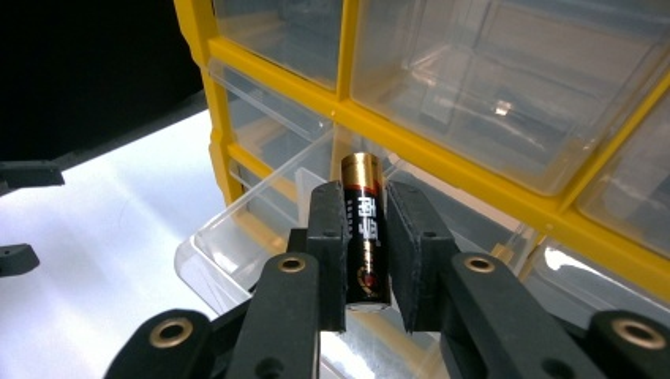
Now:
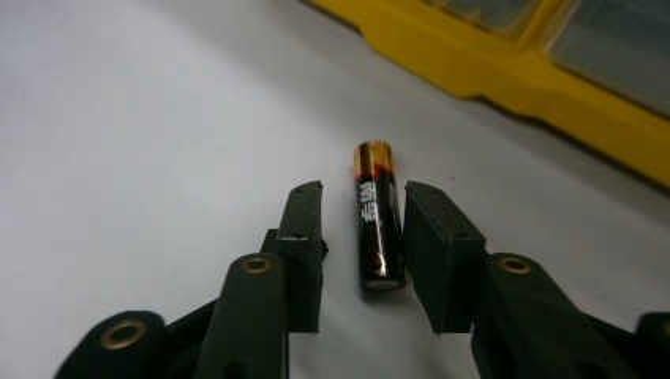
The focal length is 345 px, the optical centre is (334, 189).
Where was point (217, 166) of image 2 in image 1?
hidden
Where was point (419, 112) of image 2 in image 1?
hidden
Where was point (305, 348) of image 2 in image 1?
out of view
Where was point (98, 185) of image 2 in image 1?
hidden
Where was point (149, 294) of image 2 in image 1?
out of view
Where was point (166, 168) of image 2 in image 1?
hidden
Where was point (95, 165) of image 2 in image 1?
hidden
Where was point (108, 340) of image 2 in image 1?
on the gripper
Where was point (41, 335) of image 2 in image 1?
out of view
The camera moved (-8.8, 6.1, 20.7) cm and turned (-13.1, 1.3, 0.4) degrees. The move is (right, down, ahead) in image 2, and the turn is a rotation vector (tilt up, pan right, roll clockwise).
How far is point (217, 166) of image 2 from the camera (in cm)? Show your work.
Match in image 1: hidden, so can't triangulate
Estimated depth ≈ 12.5 cm
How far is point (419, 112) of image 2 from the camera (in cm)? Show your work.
Match in image 1: hidden, so can't triangulate
Estimated depth ≈ 14.5 cm
